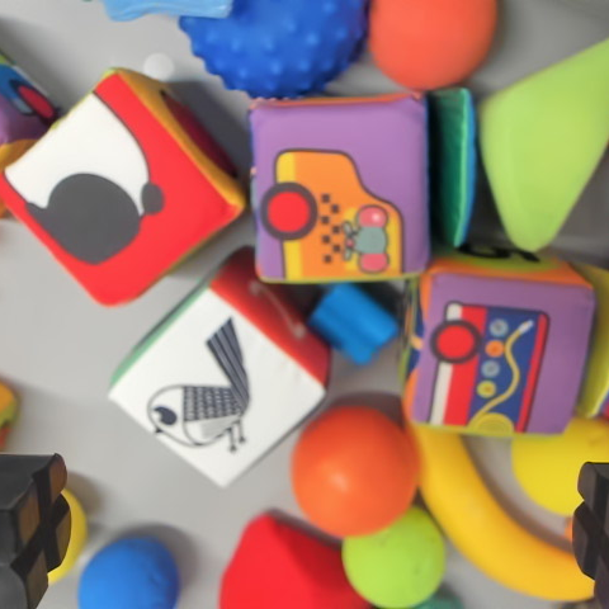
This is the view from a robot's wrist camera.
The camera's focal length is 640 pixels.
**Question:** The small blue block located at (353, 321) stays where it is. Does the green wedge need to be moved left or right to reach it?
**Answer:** left

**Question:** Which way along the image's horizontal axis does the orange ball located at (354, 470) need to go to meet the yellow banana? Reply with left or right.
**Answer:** right

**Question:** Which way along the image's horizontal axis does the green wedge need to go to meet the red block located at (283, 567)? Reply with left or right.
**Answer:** left

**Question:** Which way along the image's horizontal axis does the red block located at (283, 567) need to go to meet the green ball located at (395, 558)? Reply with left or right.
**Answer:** right

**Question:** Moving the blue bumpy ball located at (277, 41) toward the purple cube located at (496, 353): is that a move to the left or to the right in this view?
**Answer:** right

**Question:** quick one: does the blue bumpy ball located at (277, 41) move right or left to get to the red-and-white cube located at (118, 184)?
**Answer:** left

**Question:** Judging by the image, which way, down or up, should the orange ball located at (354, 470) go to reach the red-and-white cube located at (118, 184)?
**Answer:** up

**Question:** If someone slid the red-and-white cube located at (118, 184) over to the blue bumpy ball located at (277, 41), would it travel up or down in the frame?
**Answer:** up

